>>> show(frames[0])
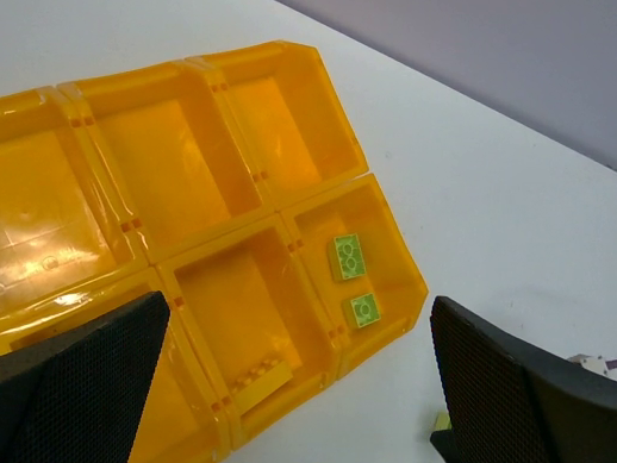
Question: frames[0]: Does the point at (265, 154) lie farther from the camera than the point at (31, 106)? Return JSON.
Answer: {"estimate": true}

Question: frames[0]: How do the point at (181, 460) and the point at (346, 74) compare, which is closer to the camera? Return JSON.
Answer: {"estimate": "point at (181, 460)"}

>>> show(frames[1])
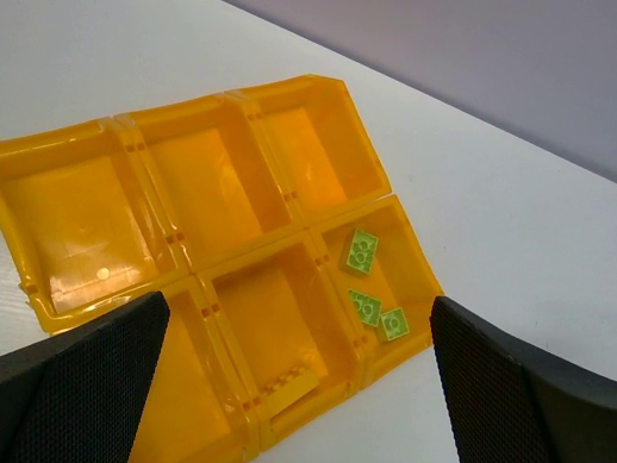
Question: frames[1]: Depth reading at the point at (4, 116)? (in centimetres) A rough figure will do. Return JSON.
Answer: {"estimate_cm": 45}

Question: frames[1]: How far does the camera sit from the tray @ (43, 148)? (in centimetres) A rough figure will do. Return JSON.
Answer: {"estimate_cm": 42}

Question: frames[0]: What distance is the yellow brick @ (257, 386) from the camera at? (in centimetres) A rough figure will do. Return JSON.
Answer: {"estimate_cm": 43}

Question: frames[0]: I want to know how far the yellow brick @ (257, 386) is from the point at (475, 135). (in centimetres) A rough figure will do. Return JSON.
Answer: {"estimate_cm": 48}

